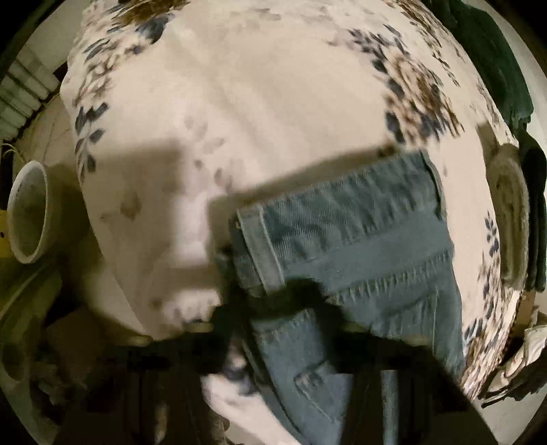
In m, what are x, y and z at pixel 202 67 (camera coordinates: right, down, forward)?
(-0.063, -0.142, 0.128)

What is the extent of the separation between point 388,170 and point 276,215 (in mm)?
91

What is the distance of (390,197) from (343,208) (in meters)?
0.039

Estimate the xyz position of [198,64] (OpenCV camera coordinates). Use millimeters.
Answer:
(-68, -146, 126)

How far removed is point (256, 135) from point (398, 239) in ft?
0.428

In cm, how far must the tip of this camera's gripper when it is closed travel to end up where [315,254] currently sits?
3.3

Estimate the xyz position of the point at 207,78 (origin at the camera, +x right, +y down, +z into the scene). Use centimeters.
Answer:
(-5.7, -12.8, 13.0)

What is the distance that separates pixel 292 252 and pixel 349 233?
0.130ft

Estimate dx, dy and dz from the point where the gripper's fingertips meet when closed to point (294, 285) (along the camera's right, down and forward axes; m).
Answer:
(0.011, -0.002, 0.001)

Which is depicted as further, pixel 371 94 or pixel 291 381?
pixel 371 94

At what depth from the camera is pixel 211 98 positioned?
134mm

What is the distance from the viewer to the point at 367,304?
0.138 metres

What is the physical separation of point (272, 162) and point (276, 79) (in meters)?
0.077

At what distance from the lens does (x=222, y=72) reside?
0.132 m

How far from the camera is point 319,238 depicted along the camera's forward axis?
5.10 inches

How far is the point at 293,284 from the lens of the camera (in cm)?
13.2

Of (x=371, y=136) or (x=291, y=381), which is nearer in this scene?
(x=291, y=381)

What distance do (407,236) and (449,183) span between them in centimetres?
13.3

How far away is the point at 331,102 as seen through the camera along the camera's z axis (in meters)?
0.148

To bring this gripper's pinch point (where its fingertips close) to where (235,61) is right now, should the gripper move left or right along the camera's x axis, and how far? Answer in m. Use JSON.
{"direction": "left", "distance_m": 0.036}

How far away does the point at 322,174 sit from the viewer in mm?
154

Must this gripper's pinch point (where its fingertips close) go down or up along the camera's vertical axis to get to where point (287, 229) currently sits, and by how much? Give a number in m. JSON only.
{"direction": "up", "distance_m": 0.038}

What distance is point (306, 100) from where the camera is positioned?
0.477 feet

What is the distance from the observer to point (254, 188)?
147 mm
